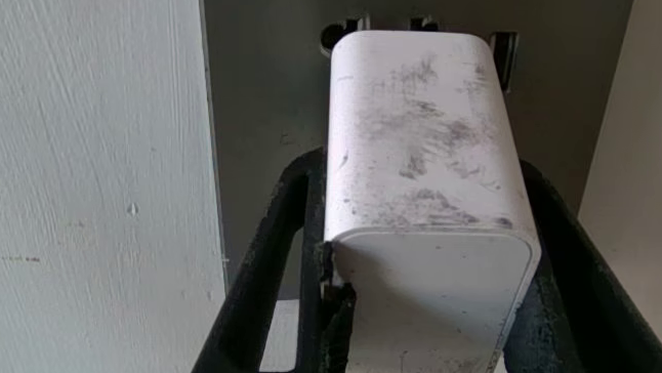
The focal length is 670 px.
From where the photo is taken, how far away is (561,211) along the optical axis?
0.106m

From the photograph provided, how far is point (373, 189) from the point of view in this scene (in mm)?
95

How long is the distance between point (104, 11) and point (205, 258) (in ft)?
0.216

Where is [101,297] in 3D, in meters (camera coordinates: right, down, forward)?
(-0.060, 0.029, 0.177)

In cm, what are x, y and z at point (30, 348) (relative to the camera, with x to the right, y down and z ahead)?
(-8.2, 4.4, 18.3)

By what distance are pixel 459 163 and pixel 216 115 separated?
0.062m

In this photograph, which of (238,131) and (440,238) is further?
(238,131)

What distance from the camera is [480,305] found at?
3.93 inches

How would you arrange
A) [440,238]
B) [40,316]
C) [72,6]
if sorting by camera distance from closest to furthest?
1. [440,238]
2. [72,6]
3. [40,316]

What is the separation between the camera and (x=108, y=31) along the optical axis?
14.1 cm

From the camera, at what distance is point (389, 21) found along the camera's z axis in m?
0.134

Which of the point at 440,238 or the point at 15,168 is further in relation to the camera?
the point at 15,168

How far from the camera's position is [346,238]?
91mm

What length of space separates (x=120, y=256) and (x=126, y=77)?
0.160 feet

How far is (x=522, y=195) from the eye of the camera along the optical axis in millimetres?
96

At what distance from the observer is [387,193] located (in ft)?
0.310

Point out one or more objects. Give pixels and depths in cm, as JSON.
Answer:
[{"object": "adapter", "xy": [421, 207], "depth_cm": 9.3}]
